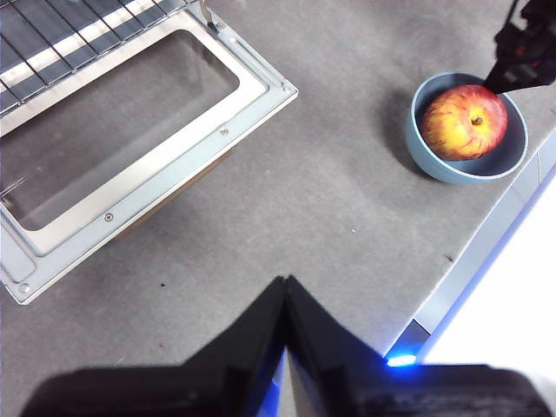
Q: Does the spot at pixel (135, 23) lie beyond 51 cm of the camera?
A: no
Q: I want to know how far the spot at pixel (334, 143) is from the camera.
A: roughly 41.9 cm
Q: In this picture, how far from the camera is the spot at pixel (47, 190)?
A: roughly 36.0 cm
